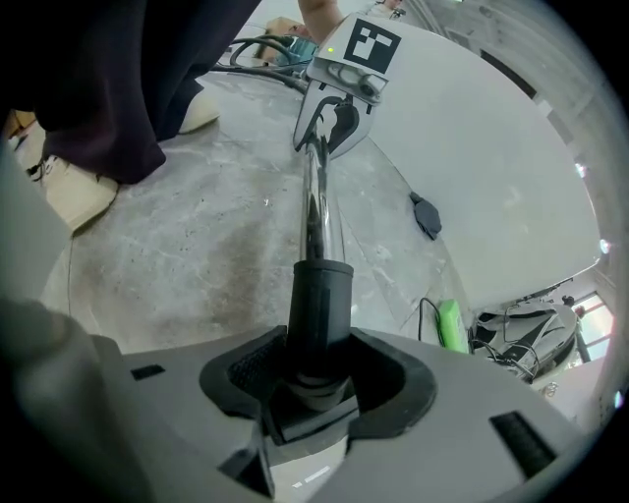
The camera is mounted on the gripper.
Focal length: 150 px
Operator: Tell me the distance from the camera to the point at <358, 186>. In centimeters, please.
Robot: 31.3 cm.
Operator: Measure how much further back the point at <205, 139> is relative to the point at <309, 297>. In centimeters, please.
Robot: 9.0 cm.
Operator: Given the point at <355, 224> and the point at <357, 318>, return the one closer to the camera.
Robot: The point at <357, 318>.
Operator: Given the point at <192, 185> and the point at <199, 258>, return the one farther from the camera.
Robot: The point at <192, 185>.
Operator: Could you tell me how far apart the point at <192, 185> and the point at <309, 297> really are in centimeters?
Robot: 20.6 cm.
